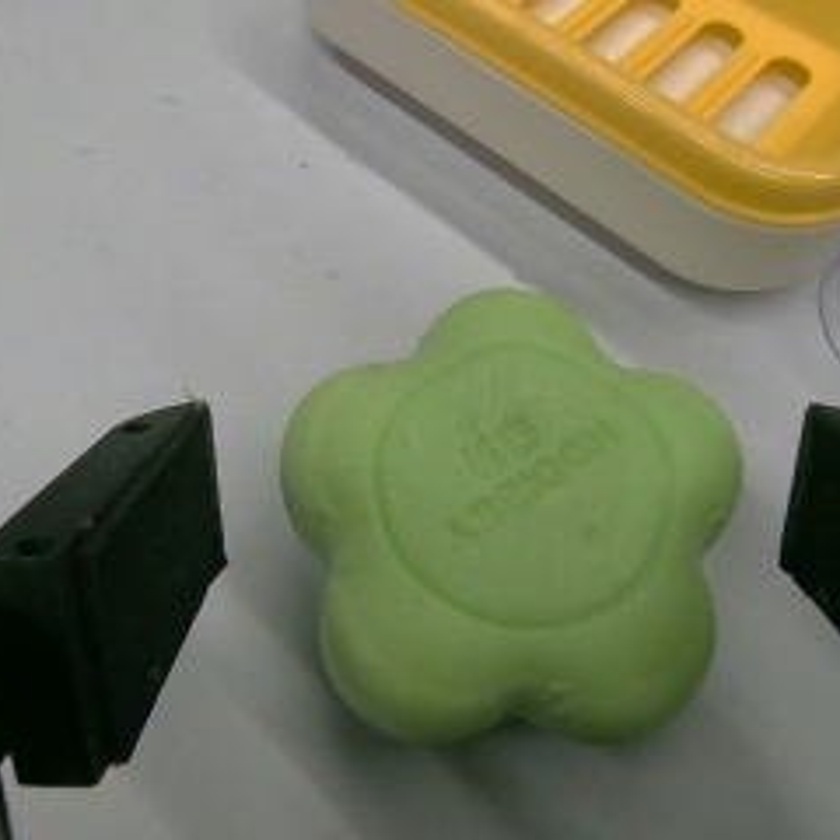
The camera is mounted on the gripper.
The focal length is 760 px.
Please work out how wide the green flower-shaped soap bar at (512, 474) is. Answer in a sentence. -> The estimated width of the green flower-shaped soap bar at (512, 474) is 2.3 inches.
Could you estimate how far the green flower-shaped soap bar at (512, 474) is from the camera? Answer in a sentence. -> The green flower-shaped soap bar at (512, 474) has a depth from the camera of 3.8 inches.
